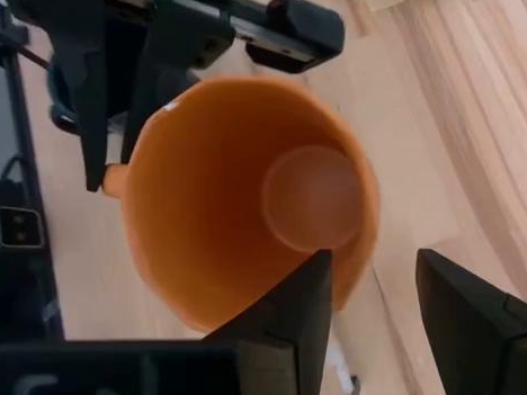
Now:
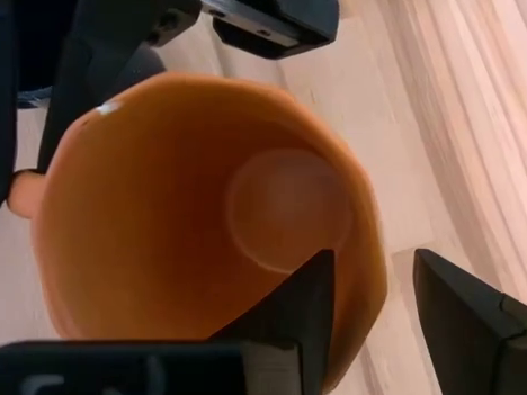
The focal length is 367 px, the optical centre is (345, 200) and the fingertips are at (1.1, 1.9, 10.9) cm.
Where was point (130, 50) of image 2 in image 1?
[183, 69]
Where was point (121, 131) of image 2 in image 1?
[182, 126]
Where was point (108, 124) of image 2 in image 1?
[173, 119]
